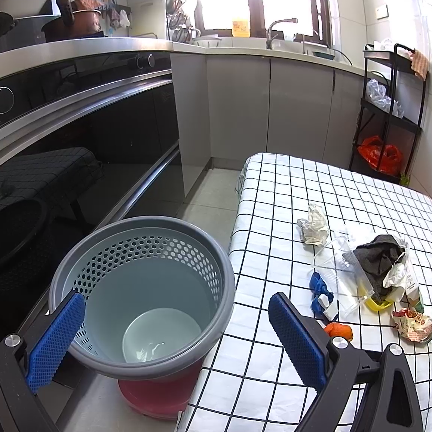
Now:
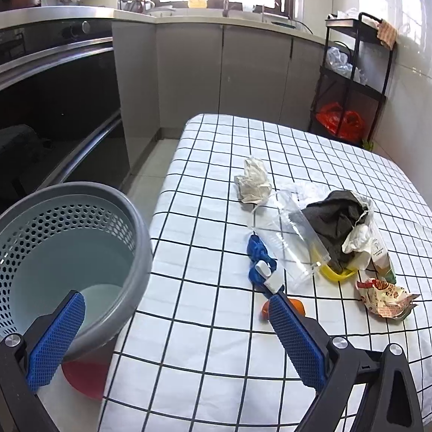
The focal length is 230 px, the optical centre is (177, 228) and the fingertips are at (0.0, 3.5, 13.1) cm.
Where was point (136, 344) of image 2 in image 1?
[223, 361]
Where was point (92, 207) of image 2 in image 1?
[171, 239]
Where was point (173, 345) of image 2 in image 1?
[253, 362]
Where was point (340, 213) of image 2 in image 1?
[383, 254]
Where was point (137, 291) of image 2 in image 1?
[226, 318]
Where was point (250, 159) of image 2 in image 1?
[312, 205]
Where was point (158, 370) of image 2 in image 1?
[241, 381]
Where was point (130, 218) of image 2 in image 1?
[215, 255]
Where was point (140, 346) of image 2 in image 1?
[227, 363]
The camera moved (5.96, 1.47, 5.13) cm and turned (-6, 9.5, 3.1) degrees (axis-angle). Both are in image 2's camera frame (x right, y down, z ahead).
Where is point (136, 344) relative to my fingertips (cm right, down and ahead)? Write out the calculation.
Same point in image 1: (223, 361)
Lens distortion: too large to triangulate
Depth ≈ 19.4 cm
Right of the camera ≈ -3.9 cm
Down from the camera ≈ 10.9 cm
Offset = (right, down, depth) − fingertips = (-3.9, 10.9, 19.4) − (0.0, 3.5, 13.1) = (-3.9, 7.4, 6.3) cm
Would the fingertips close on that exact spot? no
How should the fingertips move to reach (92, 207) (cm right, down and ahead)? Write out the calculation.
Same point in image 1: (171, 239)
Lens distortion: too large to triangulate
Depth ≈ 34.5 cm
Right of the camera ≈ -13.5 cm
Down from the camera ≈ -3.4 cm
Offset = (right, down, depth) − fingertips = (-13.5, -3.4, 34.5) − (0.0, 3.5, 13.1) = (-13.5, -6.9, 21.4) cm
Would the fingertips close on that exact spot? no
